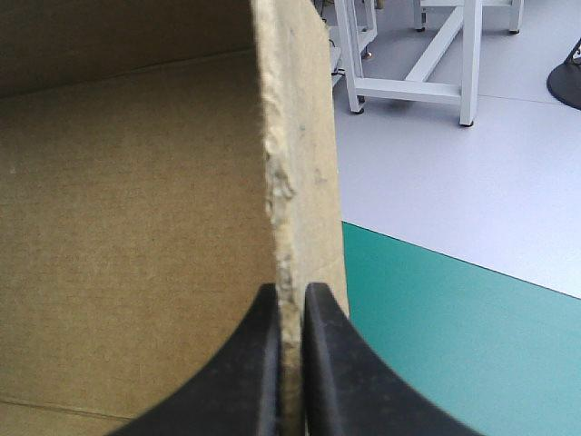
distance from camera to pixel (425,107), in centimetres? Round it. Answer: ~254 centimetres
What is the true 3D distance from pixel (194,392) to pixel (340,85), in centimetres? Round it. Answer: ~296 centimetres
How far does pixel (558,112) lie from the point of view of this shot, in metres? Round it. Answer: ~2.25 metres
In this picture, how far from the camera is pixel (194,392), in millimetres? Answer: ~70 millimetres
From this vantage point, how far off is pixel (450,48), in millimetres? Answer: ~2873 millimetres
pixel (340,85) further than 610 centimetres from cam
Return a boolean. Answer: false
